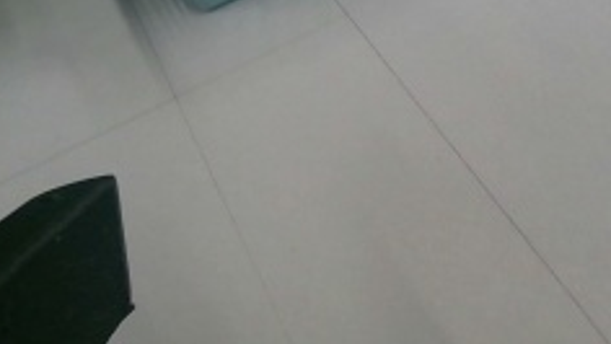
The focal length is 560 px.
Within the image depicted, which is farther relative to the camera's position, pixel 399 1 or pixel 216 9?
pixel 216 9

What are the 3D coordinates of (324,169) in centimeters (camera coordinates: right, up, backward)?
(0.8, 0.1, -23.2)

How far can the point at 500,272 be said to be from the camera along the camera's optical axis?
7.69 inches

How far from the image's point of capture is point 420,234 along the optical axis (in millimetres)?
209

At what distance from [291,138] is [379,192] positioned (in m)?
0.047

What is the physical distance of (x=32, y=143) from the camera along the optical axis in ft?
0.889

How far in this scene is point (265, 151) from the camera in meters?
0.243

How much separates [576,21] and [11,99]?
0.273 m

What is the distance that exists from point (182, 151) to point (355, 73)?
0.277ft

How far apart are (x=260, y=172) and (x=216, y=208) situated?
0.023 m

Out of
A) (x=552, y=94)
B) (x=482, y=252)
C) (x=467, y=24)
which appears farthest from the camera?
(x=467, y=24)

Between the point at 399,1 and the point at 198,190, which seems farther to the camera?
the point at 399,1

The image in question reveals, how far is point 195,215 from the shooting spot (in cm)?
23.3

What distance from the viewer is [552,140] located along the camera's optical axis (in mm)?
218

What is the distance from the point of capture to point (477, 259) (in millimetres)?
200

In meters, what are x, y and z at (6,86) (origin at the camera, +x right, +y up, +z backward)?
(-0.150, 0.043, -0.294)

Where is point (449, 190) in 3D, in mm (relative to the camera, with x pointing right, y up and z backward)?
(56, -7, -216)

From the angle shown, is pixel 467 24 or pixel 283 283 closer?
pixel 283 283

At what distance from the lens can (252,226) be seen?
0.740 feet

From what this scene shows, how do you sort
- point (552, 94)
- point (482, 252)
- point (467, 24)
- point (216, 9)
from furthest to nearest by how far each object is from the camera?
1. point (216, 9)
2. point (467, 24)
3. point (552, 94)
4. point (482, 252)

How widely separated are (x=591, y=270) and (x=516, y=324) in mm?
33

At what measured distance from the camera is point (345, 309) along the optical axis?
0.658 ft
